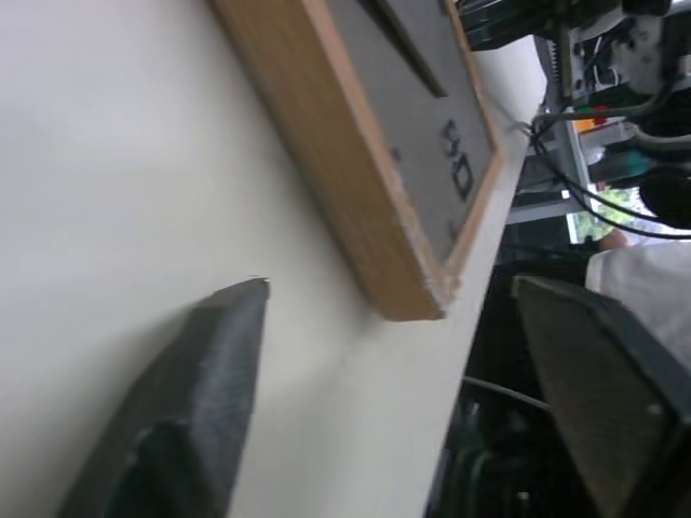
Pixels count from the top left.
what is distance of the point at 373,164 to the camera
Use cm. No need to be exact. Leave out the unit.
11
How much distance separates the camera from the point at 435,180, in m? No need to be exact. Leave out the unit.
0.15
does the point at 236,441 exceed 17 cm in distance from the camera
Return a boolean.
false
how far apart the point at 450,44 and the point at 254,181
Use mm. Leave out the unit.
142
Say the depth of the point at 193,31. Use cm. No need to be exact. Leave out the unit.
10
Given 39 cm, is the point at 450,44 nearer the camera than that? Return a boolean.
true
